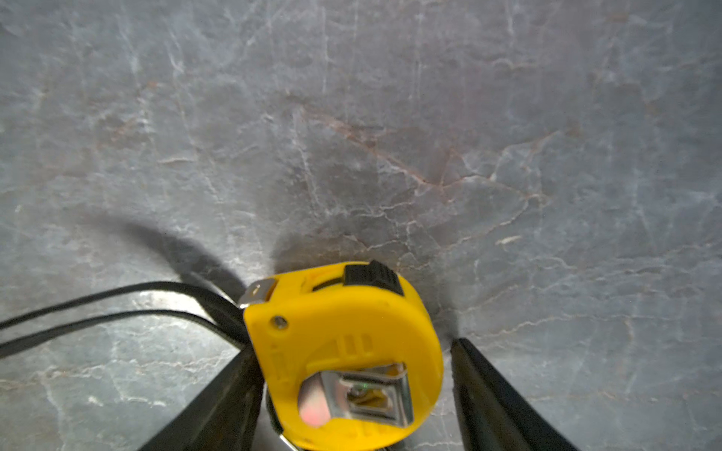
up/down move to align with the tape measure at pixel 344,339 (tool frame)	29mm up
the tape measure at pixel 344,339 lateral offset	4mm left
